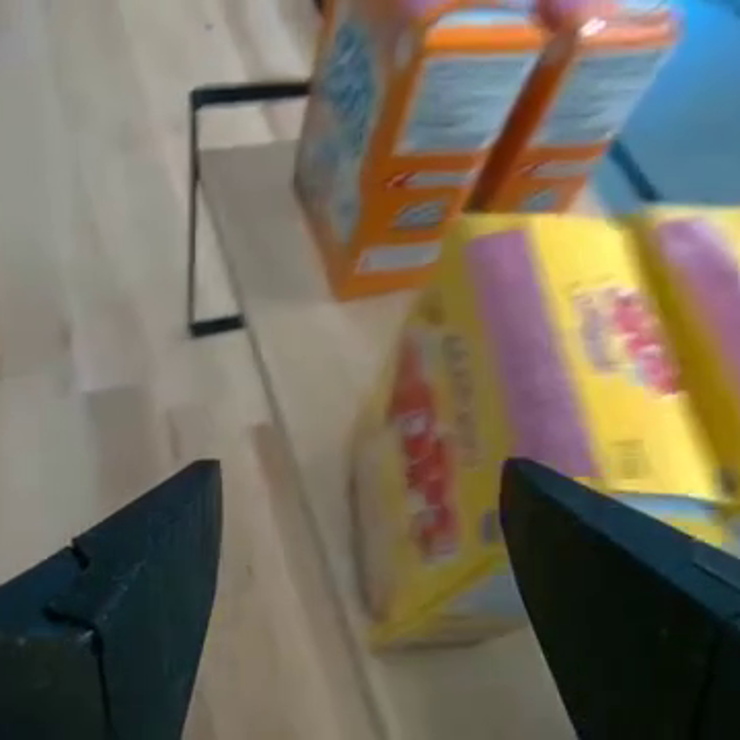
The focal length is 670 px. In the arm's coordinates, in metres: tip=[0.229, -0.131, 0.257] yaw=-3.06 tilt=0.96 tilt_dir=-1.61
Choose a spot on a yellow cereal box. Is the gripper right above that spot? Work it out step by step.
Yellow cereal box: at (529, 373)
Spot straight below the gripper: (236, 706)
Offset right in the picture ≈ 0.032 m
Offset up in the picture ≈ 0.024 m
Picture right, in the arm's axes = (cos(yaw), sin(yaw)) = (cos(-3.06), sin(-3.06)) = (-0.997, -0.082)
Picture up, in the arm's axes = (-sin(yaw), cos(yaw)) = (0.082, -0.997)
Move = offset right · picture right + offset up · picture up = 0.032 · (-0.997, -0.082) + 0.024 · (0.082, -0.997) = (-0.030, -0.027) m
Target = tip + move = (0.229, -0.131) + (-0.030, -0.027) = (0.199, -0.158) m
Distance to move = √((-0.030)² + (-0.027)²) = 0.040 m
Lined up (within 0.02 m)? 0.040 ≥ 0.02, so no
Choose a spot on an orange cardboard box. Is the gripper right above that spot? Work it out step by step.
Orange cardboard box: at (424, 60)
Spot straight below the gripper: (236, 706)
Offset right in the picture ≈ 0.023 m
Offset up in the picture ≈ 0.130 m
Picture right, in the arm's axes = (cos(yaw), sin(yaw)) = (cos(-3.06), sin(-3.06)) = (-0.997, -0.082)
Picture up, in the arm's axes = (-sin(yaw), cos(yaw)) = (0.082, -0.997)
Move = offset right · picture right + offset up · picture up = 0.023 · (-0.997, -0.082) + 0.130 · (0.082, -0.997) = (-0.012, -0.131) m
Target = tip + move = (0.229, -0.131) + (-0.012, -0.131) = (0.217, -0.262) m
Distance to move = √((-0.012)² + (-0.131)²) = 0.132 m
Lined up (within 0.02 m)? 0.132 ≥ 0.02, so no
